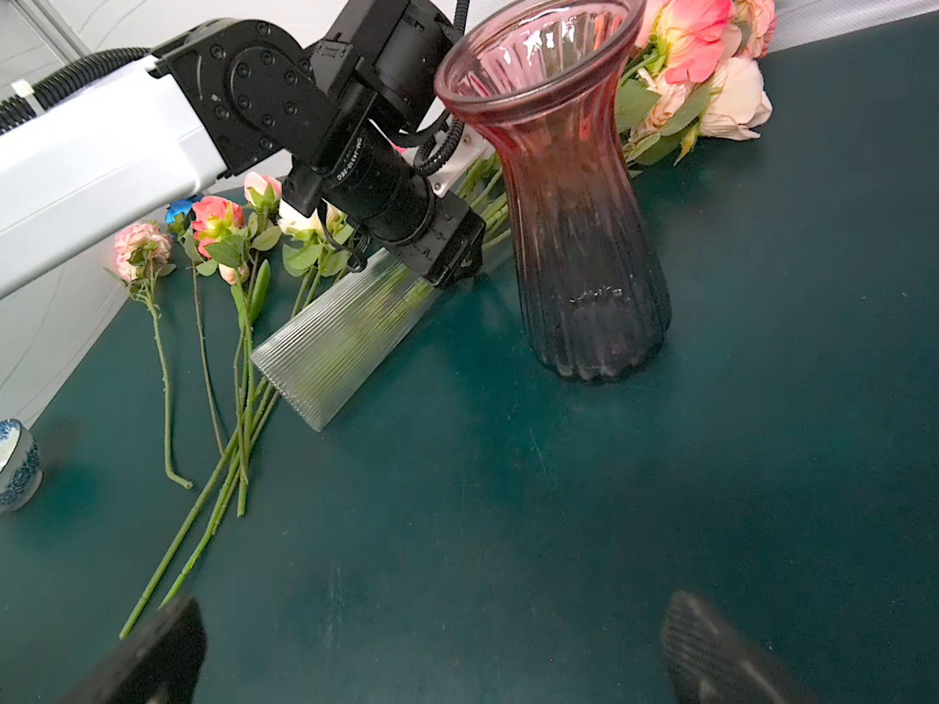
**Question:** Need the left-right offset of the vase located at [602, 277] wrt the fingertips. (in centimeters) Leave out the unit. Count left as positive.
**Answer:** -10.5

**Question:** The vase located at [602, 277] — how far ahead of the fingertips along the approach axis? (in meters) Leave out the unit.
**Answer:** 0.217

